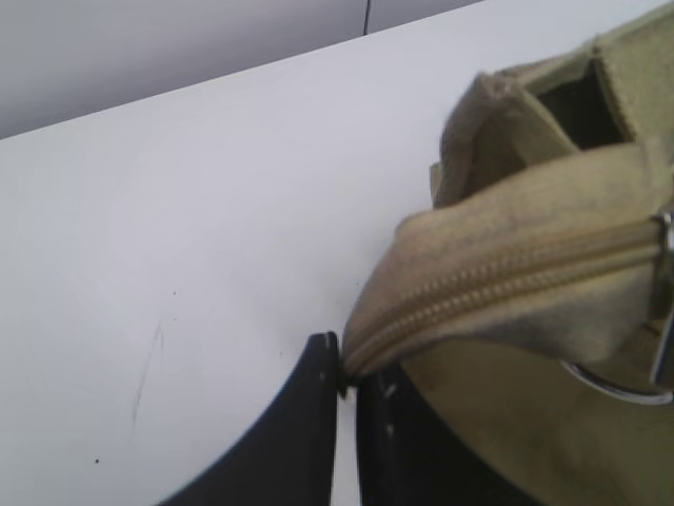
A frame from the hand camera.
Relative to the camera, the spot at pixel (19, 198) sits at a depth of 0.32 metres.
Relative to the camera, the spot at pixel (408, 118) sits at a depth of 0.41 metres.
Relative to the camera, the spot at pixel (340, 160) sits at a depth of 0.37 metres.
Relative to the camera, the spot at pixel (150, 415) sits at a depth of 0.24 metres.
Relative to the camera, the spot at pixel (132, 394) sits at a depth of 0.25 metres.
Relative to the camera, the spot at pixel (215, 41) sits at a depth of 0.45 metres.
